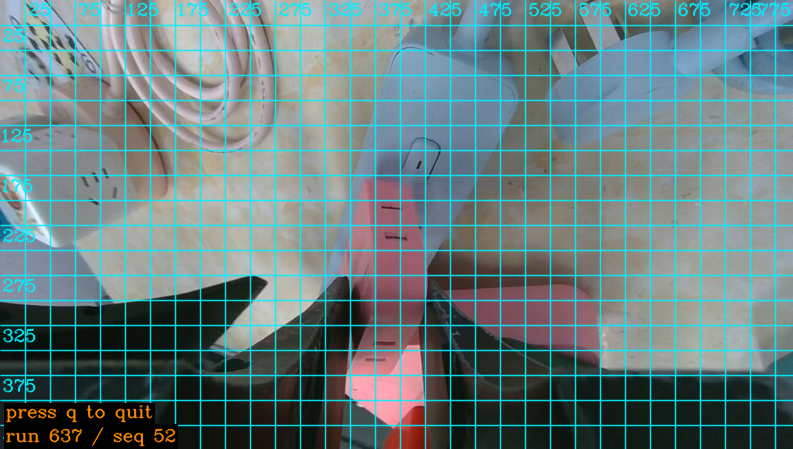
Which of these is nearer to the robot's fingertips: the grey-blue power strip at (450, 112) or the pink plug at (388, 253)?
the pink plug

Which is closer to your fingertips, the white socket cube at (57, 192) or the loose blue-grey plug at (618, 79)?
the loose blue-grey plug

